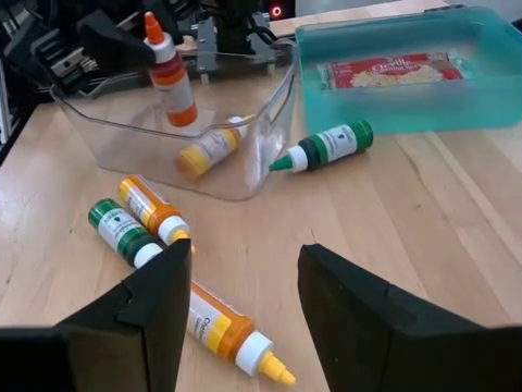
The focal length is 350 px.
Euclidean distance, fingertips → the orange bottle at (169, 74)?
25.6 cm
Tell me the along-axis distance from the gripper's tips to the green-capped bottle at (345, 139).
27.9 cm
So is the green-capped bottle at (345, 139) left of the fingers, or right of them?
right
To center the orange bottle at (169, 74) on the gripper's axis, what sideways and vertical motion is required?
left: 5.4 cm, up: 4.5 cm
